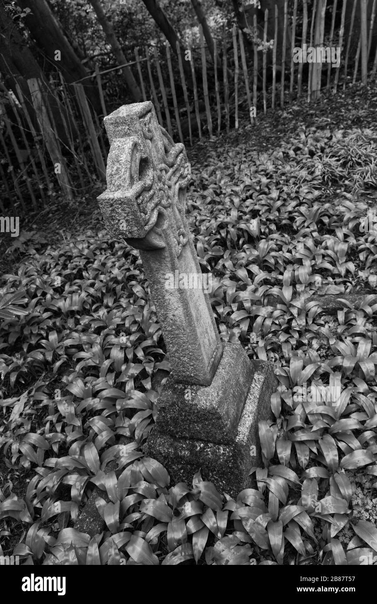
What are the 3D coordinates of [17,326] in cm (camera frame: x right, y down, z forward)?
(-180, 25, 424)

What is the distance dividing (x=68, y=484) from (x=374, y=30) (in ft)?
27.5

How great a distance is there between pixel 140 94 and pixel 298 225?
15.0ft

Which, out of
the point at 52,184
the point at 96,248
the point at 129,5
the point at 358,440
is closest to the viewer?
the point at 358,440

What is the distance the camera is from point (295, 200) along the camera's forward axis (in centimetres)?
490

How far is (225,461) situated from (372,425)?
1.01 metres

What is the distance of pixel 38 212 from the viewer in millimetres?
6684

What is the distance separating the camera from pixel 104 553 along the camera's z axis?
231 centimetres

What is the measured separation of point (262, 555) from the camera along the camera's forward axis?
227 centimetres

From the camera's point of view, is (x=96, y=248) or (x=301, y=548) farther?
(x=96, y=248)

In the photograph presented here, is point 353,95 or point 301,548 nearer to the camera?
point 301,548

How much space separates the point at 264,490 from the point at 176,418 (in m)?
0.71

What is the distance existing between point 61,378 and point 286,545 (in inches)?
95.3

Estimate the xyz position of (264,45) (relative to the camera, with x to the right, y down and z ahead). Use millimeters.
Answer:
(1291, -4344, 6816)

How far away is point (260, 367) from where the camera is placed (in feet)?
9.93

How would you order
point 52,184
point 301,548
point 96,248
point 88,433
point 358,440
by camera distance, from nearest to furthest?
1. point 301,548
2. point 358,440
3. point 88,433
4. point 96,248
5. point 52,184

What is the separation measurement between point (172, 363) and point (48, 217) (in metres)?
4.84

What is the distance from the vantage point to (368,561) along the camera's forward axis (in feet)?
7.01

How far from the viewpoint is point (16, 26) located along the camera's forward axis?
7.82 meters

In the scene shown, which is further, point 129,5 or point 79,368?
point 129,5

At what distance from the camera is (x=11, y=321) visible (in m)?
4.24

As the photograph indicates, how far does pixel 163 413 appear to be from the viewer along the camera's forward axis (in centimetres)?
260

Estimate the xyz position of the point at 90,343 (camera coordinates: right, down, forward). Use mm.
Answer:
(-954, 408, 3922)
